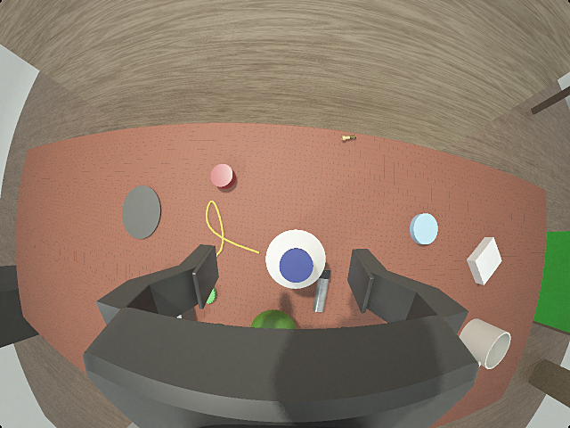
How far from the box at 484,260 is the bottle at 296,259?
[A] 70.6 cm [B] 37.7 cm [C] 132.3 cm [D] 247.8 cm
B
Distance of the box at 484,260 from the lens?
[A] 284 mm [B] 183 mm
A
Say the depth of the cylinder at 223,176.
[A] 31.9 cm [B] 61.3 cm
A
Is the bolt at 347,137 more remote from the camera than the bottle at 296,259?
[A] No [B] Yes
B
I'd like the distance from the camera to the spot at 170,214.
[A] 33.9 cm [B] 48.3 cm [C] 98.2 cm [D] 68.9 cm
A
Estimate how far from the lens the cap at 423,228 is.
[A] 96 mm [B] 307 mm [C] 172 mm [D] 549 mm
B
